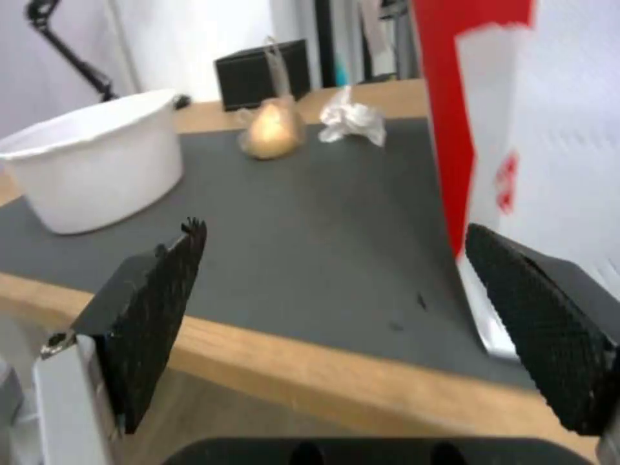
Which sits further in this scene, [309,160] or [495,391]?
[309,160]

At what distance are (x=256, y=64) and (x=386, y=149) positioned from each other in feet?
1.414

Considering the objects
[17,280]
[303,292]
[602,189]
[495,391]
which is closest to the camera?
[602,189]

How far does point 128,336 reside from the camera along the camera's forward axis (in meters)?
0.078

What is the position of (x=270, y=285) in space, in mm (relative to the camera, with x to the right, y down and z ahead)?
(-36, 36, 278)

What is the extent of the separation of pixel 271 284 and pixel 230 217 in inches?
4.92

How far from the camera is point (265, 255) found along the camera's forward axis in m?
0.312

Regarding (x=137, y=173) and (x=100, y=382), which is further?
(x=137, y=173)

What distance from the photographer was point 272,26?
829mm

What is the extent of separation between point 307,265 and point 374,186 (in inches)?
5.11

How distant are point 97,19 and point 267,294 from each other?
1.063 m

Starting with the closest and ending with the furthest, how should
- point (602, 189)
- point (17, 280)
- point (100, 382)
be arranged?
point (100, 382) < point (602, 189) < point (17, 280)

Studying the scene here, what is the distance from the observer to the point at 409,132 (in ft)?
1.561

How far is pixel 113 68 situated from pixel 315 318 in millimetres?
1093

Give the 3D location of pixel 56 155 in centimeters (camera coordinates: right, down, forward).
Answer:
(-28.6, -6.4, 34.8)

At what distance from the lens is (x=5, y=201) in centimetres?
53.5

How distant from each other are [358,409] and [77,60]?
102.9 cm

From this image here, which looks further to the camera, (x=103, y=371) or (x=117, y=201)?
(x=117, y=201)

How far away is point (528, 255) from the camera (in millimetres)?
94

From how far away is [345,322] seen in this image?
0.234 meters

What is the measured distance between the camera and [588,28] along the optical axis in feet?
0.400

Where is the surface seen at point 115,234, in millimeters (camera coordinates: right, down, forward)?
(-247, 2, 393)

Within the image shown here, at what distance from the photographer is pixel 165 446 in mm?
1004
